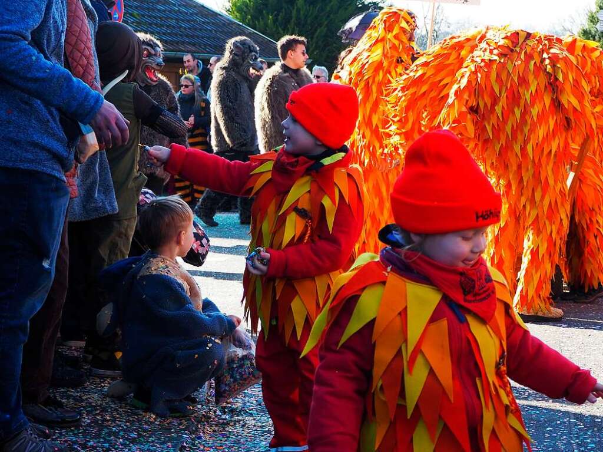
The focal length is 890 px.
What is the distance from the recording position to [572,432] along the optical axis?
3.72m

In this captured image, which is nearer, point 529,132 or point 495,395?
point 495,395

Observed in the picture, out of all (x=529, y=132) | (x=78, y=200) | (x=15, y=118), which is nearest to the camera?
(x=15, y=118)

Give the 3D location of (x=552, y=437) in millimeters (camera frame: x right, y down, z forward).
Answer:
(1039, 875, 3666)

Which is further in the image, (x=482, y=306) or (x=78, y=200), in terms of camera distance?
(x=78, y=200)

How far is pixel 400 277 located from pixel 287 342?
121 cm

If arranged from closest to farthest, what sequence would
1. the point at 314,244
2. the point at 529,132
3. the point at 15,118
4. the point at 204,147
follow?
the point at 15,118
the point at 314,244
the point at 529,132
the point at 204,147

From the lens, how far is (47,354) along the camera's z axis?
10.5ft

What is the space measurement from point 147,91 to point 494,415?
4581mm

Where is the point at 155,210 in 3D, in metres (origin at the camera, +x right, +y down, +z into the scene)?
(-0.59, -0.06, 3.58)

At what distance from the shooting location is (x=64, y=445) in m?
3.06

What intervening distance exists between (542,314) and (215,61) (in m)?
8.38

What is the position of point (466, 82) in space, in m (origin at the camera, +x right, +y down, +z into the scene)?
(0.99, -0.85, 5.29)

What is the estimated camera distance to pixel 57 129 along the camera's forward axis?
2.69 m

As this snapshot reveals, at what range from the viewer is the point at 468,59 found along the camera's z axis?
213 inches

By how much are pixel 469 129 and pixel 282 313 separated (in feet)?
8.35

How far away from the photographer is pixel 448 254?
2.02 metres

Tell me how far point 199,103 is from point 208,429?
27.2 feet

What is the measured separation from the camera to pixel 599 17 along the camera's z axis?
23969 millimetres

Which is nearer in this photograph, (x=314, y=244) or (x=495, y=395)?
(x=495, y=395)

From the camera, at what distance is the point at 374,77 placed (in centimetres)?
577

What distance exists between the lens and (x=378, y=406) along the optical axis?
78.8 inches

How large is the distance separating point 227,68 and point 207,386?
633cm
